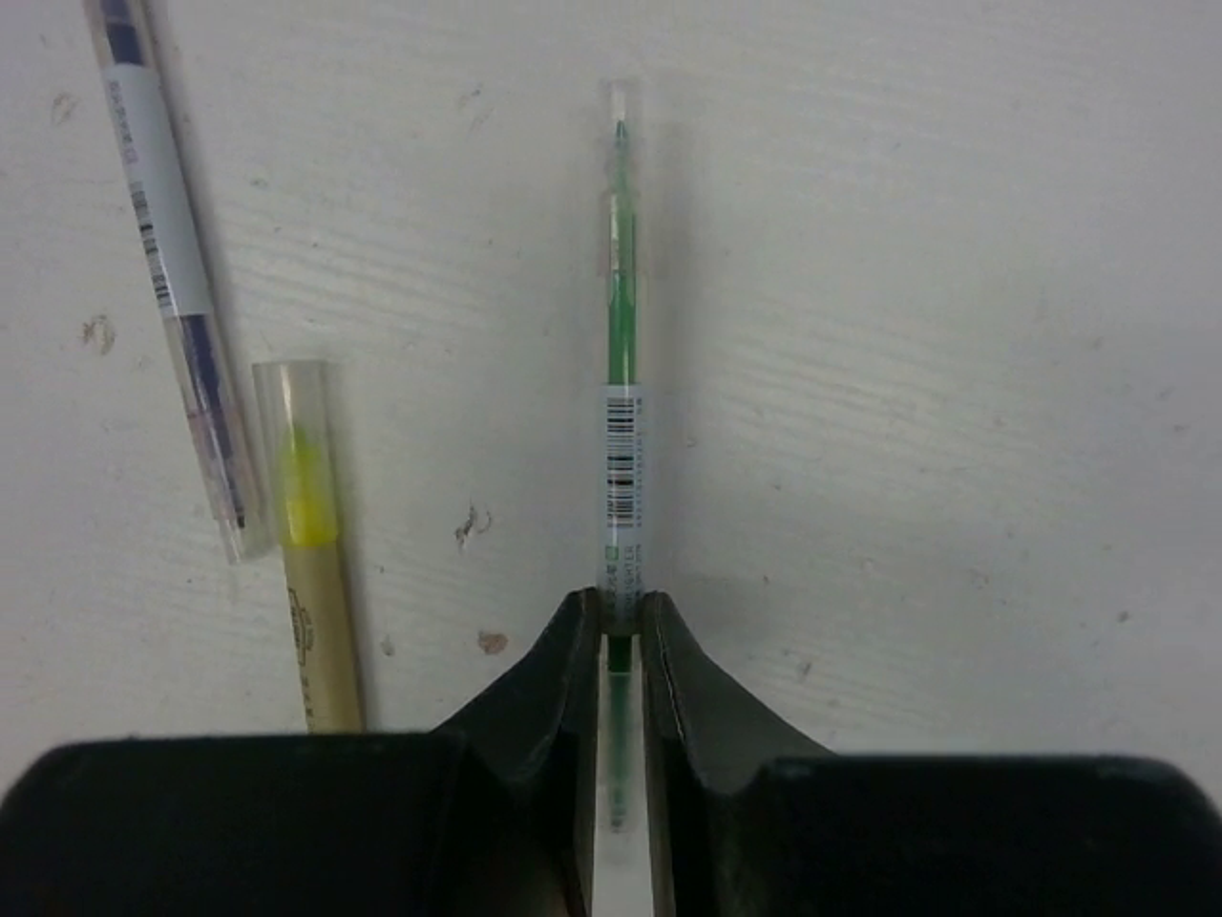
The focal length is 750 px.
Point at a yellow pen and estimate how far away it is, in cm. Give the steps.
Location: (291, 386)
Edges: (283, 550), (338, 544)
Span in pixels = sqrt((338 - 283)^2 + (550 - 544)^2) = 55 px
Physical span ≈ 1.1 cm
Depth = focal length * physical span / span in pixels = 750 * 1.1 / 55 = 15.0 cm
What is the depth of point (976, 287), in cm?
15.5
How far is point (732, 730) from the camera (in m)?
0.08
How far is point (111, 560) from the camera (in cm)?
16.8
